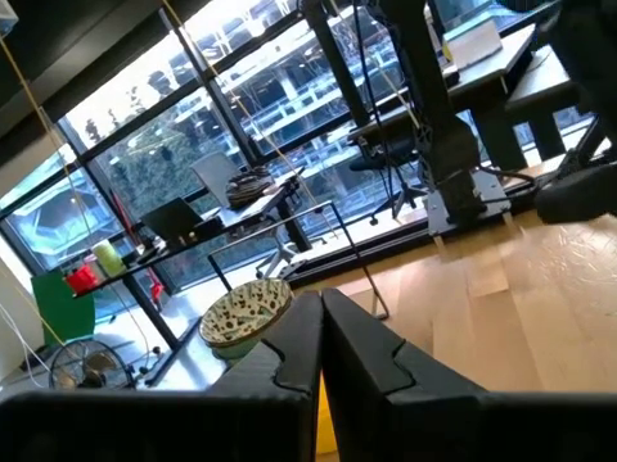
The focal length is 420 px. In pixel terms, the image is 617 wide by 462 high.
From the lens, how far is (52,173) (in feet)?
11.621

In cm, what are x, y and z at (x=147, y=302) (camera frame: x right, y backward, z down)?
(-116.0, -290.5, 51.2)

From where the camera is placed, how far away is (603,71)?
1.058ft

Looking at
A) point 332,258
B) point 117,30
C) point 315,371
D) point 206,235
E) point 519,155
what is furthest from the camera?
point 117,30

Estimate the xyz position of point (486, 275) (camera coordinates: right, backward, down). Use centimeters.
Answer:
(23.5, -56.3, 5.9)

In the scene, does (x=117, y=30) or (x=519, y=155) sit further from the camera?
(x=117, y=30)

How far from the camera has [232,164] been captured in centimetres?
324.1

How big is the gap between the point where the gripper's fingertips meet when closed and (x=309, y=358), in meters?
0.043

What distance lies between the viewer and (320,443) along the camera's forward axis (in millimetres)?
413

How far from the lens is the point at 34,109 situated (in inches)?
128.56

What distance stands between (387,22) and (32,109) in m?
3.655

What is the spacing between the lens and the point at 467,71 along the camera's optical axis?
115.6 centimetres

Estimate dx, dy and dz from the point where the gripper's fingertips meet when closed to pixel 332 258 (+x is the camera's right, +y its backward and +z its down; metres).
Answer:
(0.042, -0.718, 0.035)

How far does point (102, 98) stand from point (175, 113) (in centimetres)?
63.8

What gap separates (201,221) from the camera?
2.353 m

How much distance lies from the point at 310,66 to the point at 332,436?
3.017 metres

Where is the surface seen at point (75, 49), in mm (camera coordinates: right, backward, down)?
(-1779, -3049, -1385)

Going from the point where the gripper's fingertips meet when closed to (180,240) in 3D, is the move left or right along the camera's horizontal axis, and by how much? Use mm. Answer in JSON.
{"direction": "left", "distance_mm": 749}

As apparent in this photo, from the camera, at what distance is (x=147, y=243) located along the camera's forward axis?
2.740 m

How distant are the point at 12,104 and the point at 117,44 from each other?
3.453 ft

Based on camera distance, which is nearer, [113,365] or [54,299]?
[113,365]

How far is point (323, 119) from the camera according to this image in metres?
3.190

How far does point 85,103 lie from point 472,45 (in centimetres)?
319.4

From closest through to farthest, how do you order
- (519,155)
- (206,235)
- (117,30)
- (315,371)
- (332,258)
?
1. (315,371)
2. (332,258)
3. (519,155)
4. (206,235)
5. (117,30)

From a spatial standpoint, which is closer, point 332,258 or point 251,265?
point 332,258

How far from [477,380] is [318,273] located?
417 mm

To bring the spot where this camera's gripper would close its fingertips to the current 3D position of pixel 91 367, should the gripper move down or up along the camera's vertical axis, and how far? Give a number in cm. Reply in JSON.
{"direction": "down", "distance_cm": 83.0}
